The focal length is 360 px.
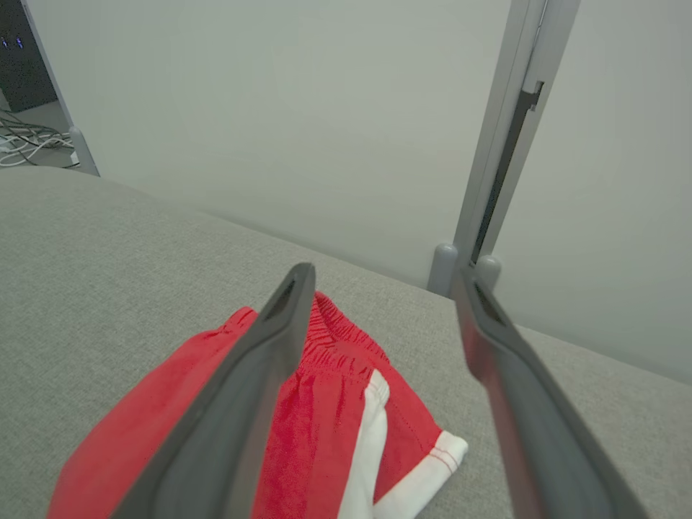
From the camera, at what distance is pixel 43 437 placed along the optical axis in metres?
0.20

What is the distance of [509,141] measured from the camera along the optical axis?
44.3 centimetres

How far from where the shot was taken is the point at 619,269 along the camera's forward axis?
44.5cm

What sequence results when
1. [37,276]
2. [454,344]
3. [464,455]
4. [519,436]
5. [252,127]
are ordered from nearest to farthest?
[519,436] < [464,455] < [454,344] < [37,276] < [252,127]

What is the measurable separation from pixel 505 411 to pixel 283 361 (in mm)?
49

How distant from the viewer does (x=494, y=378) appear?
0.245 ft

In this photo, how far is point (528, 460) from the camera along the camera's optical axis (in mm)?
59

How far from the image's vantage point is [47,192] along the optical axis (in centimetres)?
44.0

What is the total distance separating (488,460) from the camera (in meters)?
0.19

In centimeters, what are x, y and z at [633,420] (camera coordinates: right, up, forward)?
(19.4, -11.0, 21.4)

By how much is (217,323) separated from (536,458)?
249 mm

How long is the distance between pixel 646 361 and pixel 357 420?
578 millimetres

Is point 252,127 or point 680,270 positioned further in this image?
point 252,127

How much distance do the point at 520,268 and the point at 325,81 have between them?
41.1cm

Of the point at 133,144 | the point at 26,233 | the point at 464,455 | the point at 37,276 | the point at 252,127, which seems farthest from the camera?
the point at 133,144

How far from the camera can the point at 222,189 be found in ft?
2.57

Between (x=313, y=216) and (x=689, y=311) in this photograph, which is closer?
(x=689, y=311)

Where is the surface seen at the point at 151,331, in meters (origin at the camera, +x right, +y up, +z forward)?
(-0.135, -0.050, 0.263)

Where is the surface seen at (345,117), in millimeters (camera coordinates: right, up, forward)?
(0, 217, 537)

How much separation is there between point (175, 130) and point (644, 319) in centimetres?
90.5

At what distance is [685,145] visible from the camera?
0.34 m

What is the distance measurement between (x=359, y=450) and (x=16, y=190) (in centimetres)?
51.3

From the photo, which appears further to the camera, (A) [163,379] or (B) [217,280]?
(B) [217,280]
